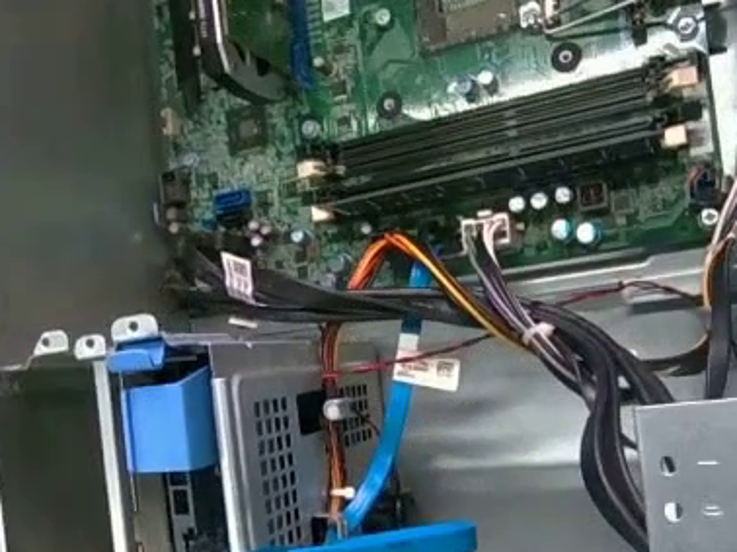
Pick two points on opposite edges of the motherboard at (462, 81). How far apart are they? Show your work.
Actual size ≈ 24.9 cm
Endpoints: (161, 87), (705, 77)
Size in the image = √((705 - 161)² + (87 - 77)²) = 544 px
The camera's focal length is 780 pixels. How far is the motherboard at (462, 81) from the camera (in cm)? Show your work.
Distance = focal length · actual size / size in the image = 780 · 24.9 / 544 = 35.7 cm
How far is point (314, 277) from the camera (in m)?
0.363
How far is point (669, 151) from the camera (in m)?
0.293
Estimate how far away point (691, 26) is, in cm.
28.7
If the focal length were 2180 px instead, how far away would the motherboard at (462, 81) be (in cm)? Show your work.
Distance = focal length · actual size / size in the image = 2180 · 24.9 / 544 = 99.8 cm
